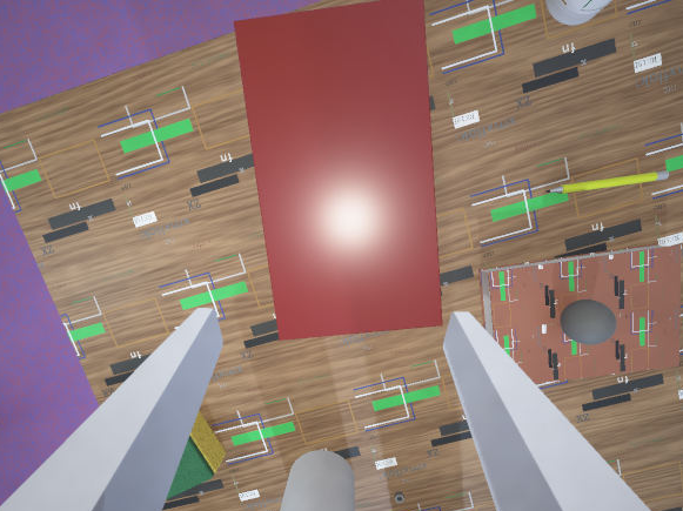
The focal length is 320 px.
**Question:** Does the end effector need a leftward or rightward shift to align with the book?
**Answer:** right

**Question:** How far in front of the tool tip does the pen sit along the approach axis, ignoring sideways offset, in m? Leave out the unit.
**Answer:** 0.226

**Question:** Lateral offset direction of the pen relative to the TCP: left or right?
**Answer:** right

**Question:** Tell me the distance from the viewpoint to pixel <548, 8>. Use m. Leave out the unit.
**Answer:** 0.283

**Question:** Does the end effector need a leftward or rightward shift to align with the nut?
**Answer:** right

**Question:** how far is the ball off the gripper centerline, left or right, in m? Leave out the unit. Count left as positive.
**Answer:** -0.209

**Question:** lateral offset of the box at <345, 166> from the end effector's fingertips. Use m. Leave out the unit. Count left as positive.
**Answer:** -0.006

